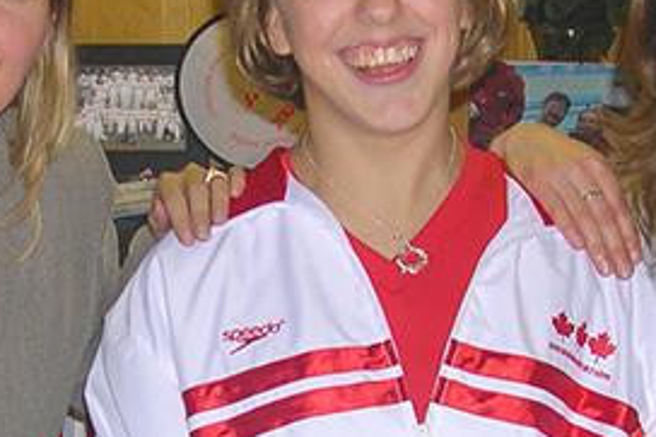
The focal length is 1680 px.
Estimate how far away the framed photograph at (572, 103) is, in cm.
287.9
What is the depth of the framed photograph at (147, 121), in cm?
358.4
